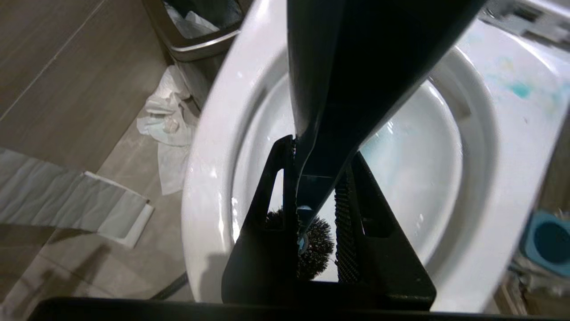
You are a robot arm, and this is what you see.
Input: depth from camera for pixel column 565, row 286
No need to be exact.
Output: 52cm
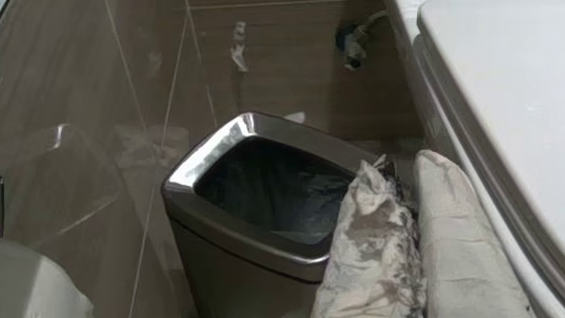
Input: depth from camera for pixel column 107, row 47
No need to be exact.
Output: 64cm
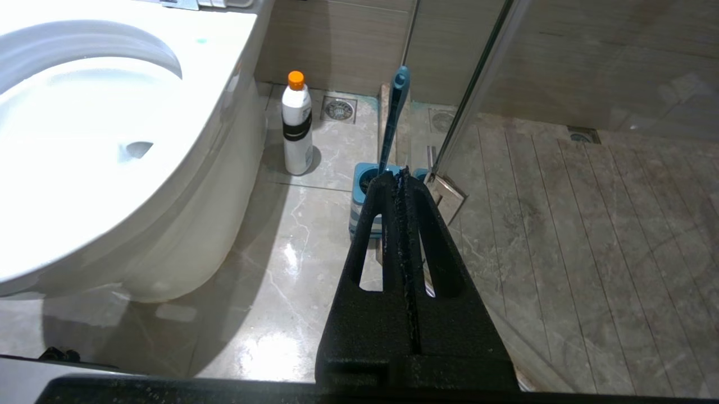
Input: depth from camera for pixel column 40, row 330
No need to be exact.
Output: 61cm
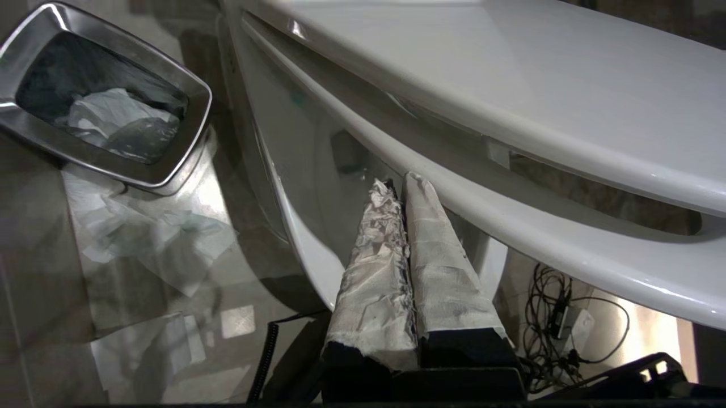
Input: depth from camera for pixel column 181, row 90
No need to be exact.
Output: 52cm
